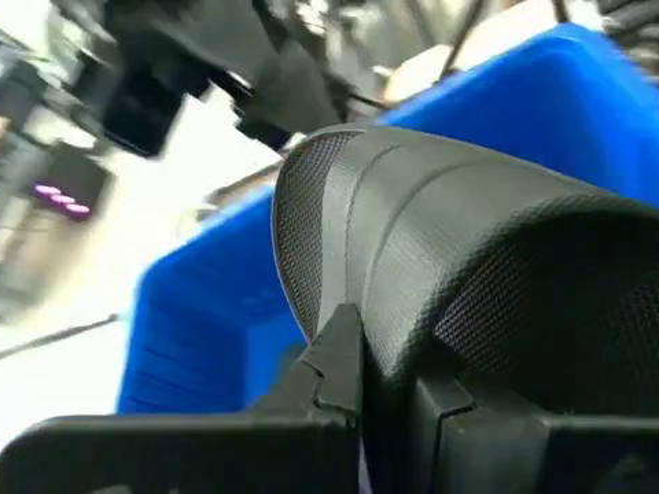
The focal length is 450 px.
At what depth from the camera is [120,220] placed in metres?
3.186

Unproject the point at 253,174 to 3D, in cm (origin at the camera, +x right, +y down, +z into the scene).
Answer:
(-15.2, -14.4, 89.5)

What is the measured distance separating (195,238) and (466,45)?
1.604ft

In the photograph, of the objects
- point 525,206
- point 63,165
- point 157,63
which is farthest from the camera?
point 63,165

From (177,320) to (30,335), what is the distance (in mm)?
3062

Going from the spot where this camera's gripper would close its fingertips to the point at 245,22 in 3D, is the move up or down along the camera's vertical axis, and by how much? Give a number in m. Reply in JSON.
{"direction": "up", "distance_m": 0.137}

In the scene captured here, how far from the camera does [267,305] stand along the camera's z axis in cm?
63.4

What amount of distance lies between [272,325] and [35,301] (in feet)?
10.898

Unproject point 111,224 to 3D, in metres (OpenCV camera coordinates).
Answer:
(-1.570, -0.163, 3.226)

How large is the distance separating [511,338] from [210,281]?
0.510 metres

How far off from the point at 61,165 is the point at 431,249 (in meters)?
3.836

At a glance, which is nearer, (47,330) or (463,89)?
(463,89)

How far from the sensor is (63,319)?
9.392 feet

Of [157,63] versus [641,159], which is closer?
[157,63]

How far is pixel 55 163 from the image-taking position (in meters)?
3.264

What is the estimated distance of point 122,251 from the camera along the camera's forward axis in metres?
2.928

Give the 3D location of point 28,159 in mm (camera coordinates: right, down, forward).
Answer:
(-2173, -629, 3222)

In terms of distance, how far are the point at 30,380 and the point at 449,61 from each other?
120.41 inches

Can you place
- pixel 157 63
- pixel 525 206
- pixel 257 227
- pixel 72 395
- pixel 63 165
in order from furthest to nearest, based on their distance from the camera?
pixel 63 165, pixel 72 395, pixel 257 227, pixel 157 63, pixel 525 206

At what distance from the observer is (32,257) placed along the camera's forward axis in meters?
3.474

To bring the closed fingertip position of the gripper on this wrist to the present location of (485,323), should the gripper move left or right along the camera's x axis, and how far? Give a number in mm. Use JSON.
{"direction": "right", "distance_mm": 31}

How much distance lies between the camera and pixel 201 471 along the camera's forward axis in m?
0.036

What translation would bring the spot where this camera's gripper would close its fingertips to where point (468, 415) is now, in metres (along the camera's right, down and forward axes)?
(0.006, 0.002, -0.052)

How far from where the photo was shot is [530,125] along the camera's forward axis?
42.7cm

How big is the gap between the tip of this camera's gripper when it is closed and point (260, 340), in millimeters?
550

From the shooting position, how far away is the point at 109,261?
2951 mm

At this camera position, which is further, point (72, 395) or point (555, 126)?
point (72, 395)
